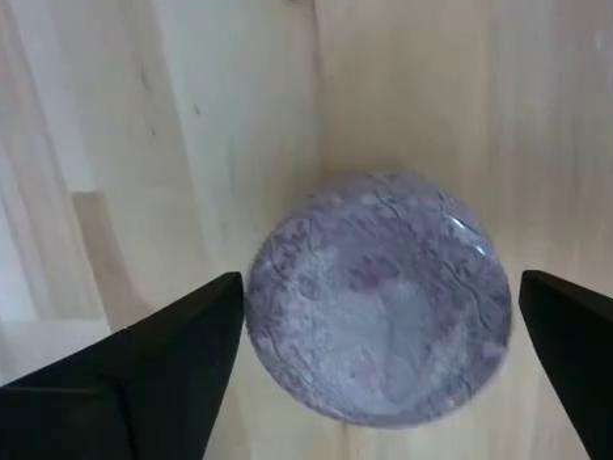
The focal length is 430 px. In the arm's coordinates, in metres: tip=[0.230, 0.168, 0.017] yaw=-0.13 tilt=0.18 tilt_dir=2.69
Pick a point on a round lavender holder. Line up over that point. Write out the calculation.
Round lavender holder: pixel (381, 307)
Going straight down, the gripper lands at: (395, 297)
Error right in the image ≈ -0.002 m
Error up in the image ≈ 0.003 m
Image right, in the arm's axes = (cos(yaw), sin(yaw)) = (cos(-0.13), sin(-0.13)) = (0.992, -0.130)
Image up, in the arm's axes = (-sin(yaw), cos(yaw)) = (0.130, 0.992)
Move = error right × image right + error up × image up = -0.002 × (0.992, -0.130) + 0.003 × (0.130, 0.992) = (-0.002, 0.003) m
Goal = tip + move = (0.230, 0.168) + (-0.002, 0.003) = (0.228, 0.171) m
Length of the move = √((-0.002)² + 0.003²) = 0.004 m
Lined up before the move (within 0.02 m)? 0.004 < 0.02, so yes
